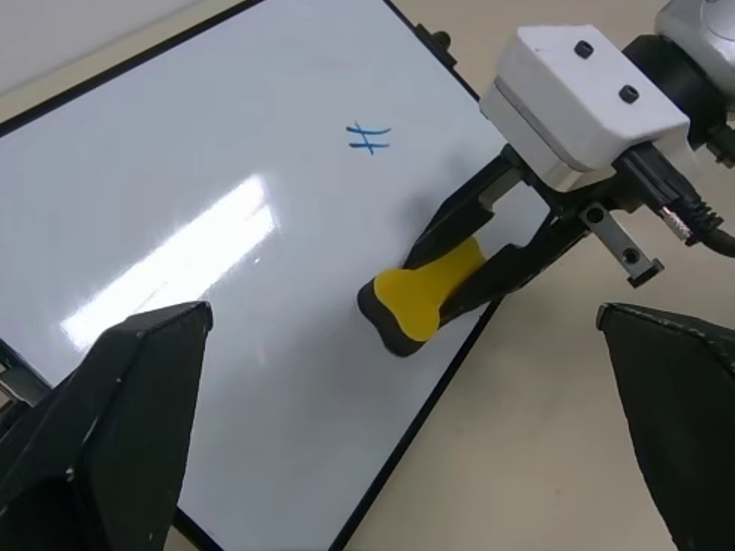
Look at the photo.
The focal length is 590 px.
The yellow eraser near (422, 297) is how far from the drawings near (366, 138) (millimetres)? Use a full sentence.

Measured point to point, the drawings near (366, 138) and the yellow eraser near (422, 297) are 100 millimetres apart.

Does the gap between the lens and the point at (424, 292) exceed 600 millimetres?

No

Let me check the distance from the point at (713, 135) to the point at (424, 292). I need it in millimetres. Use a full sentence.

As the crow flies, the point at (713, 135) to the point at (424, 292) is 124 millimetres.

